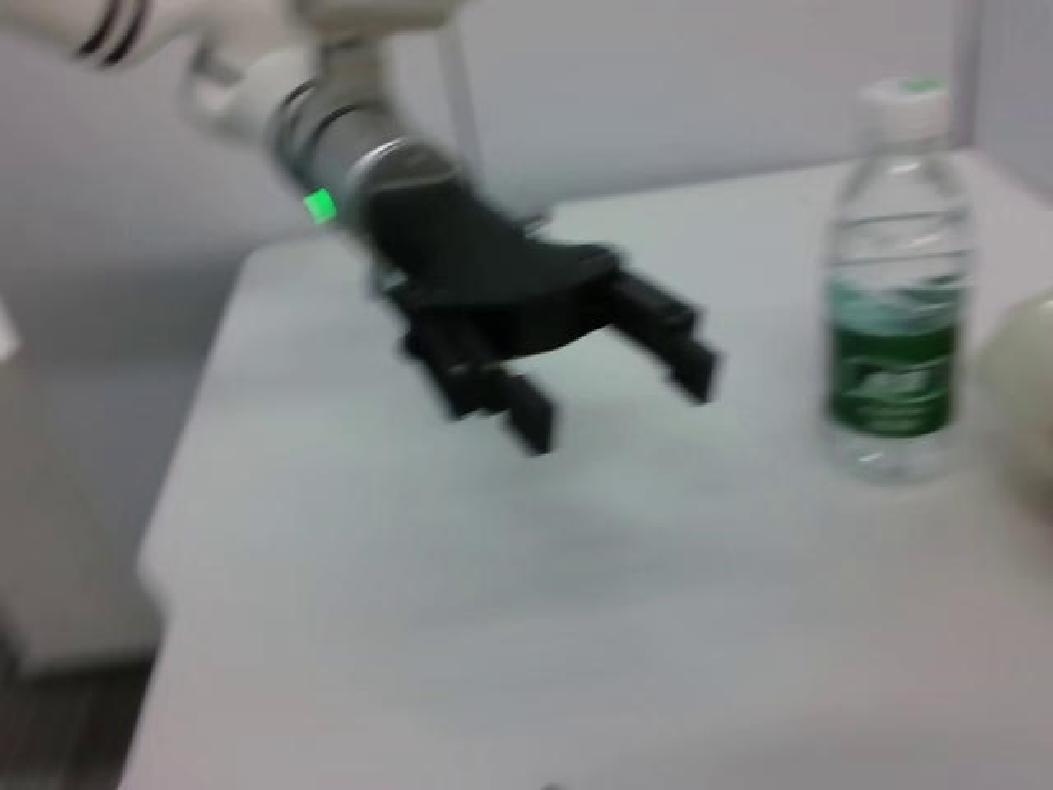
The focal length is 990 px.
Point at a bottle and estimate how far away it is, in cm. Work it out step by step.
Location: (892, 297)
Edges: (878, 478), (913, 81)
Span in the image = sqrt((913 - 878)^2 + (478 - 81)^2) = 399 px
True span ≈ 17.4 cm
Distance from the camera = focal length * true span / span in the image = 990 * 17.4 / 399 = 43.2 cm
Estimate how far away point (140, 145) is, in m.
0.78
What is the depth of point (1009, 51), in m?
0.73
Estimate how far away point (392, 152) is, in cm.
40.4
